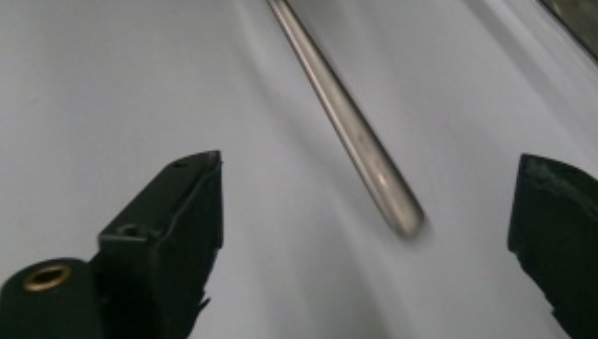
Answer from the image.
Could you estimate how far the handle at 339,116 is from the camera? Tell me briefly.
Roughly 18.3 centimetres.
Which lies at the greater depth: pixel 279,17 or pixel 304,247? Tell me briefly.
Pixel 279,17 is the more distant one.
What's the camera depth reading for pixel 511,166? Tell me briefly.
The depth is 16.6 centimetres.
